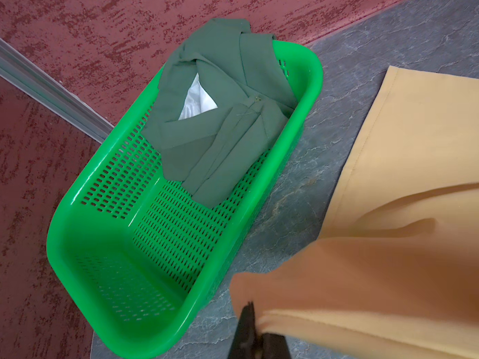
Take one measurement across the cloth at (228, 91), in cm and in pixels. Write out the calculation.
Real size ≈ 22.0 cm
Opposite edges: (162, 167), (272, 42)
Size in pixels = √((272 − 162)² + (167 − 42)²) = 167 px
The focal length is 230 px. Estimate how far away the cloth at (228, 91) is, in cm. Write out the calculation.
Depth = focal length × real size ÷ size in pixels = 230 × 22.0 ÷ 167 = 30.3 cm
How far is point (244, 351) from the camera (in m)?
0.070
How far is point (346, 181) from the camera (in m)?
0.306
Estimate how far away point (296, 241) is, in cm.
29.7
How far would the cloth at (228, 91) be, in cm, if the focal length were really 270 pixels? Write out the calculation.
Depth = focal length × real size ÷ size in pixels = 270 × 22.0 ÷ 167 = 35.6 cm
